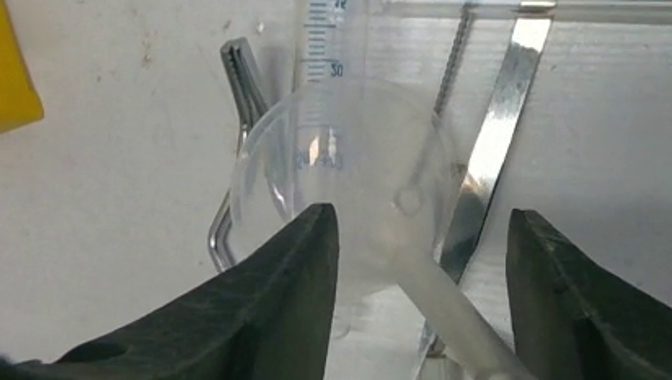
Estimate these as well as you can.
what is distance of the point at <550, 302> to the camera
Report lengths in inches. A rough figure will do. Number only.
4

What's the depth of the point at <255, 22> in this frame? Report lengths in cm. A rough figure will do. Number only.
22

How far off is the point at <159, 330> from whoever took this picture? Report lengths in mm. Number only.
87

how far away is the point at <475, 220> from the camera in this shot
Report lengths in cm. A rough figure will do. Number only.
20

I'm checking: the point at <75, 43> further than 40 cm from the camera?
No.

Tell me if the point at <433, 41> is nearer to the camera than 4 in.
No.

